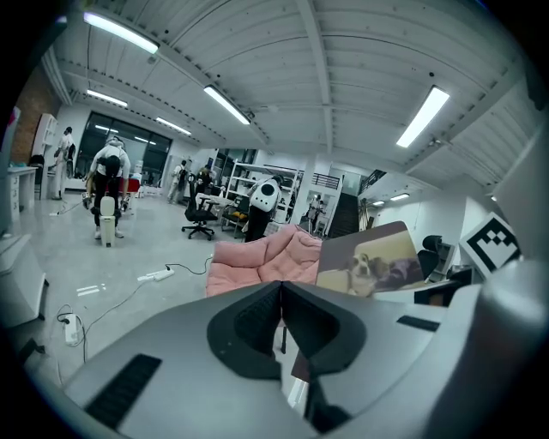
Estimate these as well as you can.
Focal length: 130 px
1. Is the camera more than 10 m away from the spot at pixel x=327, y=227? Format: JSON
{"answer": false}
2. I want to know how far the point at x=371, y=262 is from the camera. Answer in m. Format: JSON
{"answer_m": 0.17}
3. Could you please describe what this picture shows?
It is a wide-angle view over a dark gripper in a bright workshop-like room, with a pink armchair, a picture of a dog, office chairs, shelves and several people or humanoid figures in the background.
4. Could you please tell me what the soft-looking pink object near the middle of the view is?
It looks like a padded armchair or small sofa.
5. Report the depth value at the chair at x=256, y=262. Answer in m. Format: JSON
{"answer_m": 0.99}
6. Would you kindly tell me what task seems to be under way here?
No clear task can be made out, as the gripper does not seem to be holding anything.
